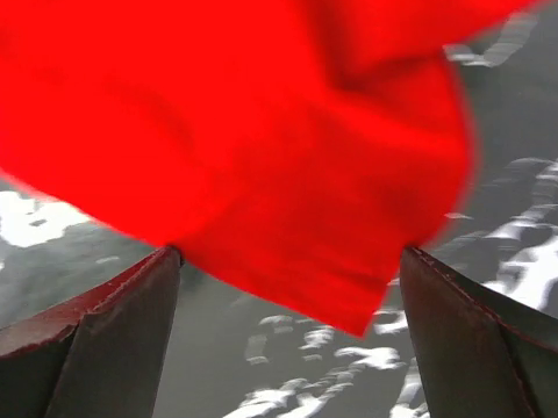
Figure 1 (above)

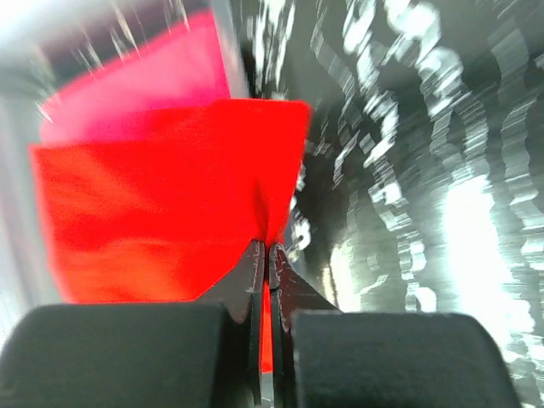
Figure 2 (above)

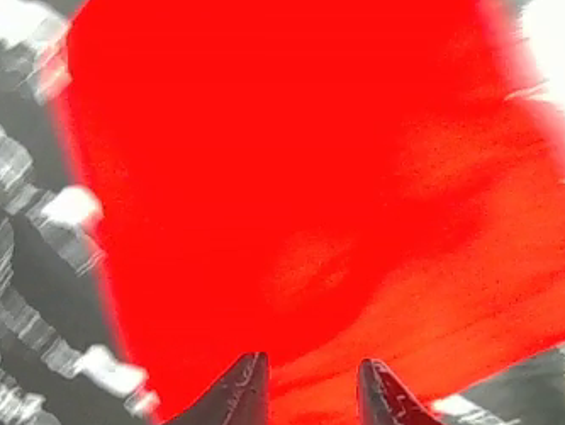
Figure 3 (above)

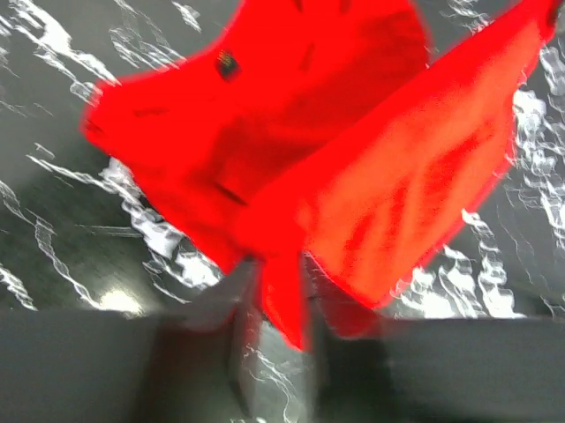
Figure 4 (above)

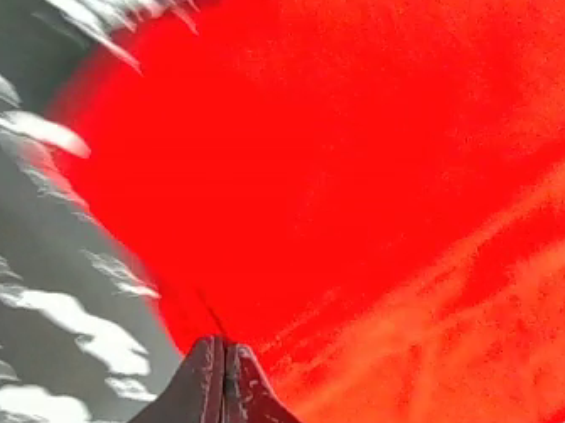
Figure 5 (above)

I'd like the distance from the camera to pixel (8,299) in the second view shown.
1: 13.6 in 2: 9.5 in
1
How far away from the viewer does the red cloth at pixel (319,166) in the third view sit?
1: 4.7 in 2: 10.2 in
2
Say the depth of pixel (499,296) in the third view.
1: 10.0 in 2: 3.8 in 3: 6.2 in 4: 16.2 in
1
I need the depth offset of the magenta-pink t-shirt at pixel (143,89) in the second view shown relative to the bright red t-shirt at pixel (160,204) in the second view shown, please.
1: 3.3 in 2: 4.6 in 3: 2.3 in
1
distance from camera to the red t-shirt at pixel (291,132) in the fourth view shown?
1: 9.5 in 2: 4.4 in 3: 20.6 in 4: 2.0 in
1
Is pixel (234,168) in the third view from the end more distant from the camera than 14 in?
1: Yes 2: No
2
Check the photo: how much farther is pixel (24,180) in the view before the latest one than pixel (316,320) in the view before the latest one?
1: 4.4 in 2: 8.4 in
1
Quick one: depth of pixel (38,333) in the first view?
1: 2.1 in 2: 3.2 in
2
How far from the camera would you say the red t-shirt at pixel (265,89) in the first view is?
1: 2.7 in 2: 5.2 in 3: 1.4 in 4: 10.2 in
2
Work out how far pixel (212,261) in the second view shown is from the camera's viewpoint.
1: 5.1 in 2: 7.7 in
2
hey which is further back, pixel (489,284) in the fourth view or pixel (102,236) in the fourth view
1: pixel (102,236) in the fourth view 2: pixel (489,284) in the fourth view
2
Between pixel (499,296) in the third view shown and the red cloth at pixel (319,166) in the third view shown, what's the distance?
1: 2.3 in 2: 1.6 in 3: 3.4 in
3
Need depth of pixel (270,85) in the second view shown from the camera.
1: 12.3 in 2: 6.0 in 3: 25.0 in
1
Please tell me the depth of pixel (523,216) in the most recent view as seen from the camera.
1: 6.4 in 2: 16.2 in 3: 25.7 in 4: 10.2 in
4
